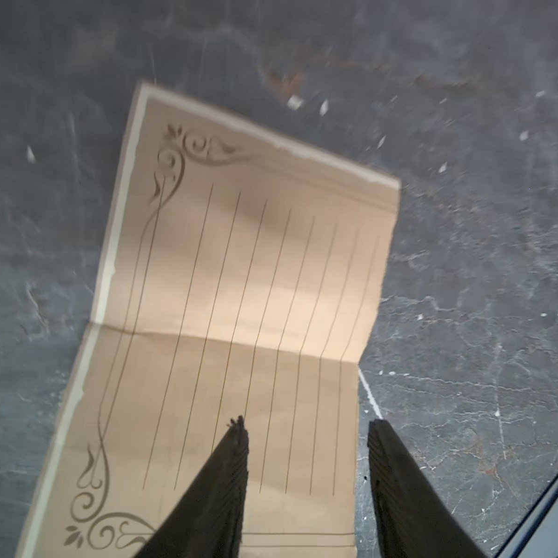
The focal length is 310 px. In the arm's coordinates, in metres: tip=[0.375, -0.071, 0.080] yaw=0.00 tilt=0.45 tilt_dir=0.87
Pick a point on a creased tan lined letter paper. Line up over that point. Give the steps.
Creased tan lined letter paper: pixel (239, 271)
Where the gripper would land: (270, 358)
Error right in the picture ≈ -0.014 m
Error up in the picture ≈ 0.042 m
Picture right, in the arm's axes = (cos(yaw), sin(yaw)) = (cos(0.00), sin(0.00)) = (1.000, 0.000)
Picture up, in the arm's axes = (-sin(yaw), cos(yaw)) = (0.000, 1.000)
Move = error right × picture right + error up × picture up = -0.014 × (1.000, 0.000) + 0.042 × (0.000, 1.000) = (-0.014, 0.042) m
Goal = tip + move = (0.375, -0.071) + (-0.014, 0.042) = (0.361, -0.029) m
Distance to move = √((-0.014)² + 0.042²) = 0.044 m
Lined up already (within 0.02 m)? 0.044 ≥ 0.02, so no
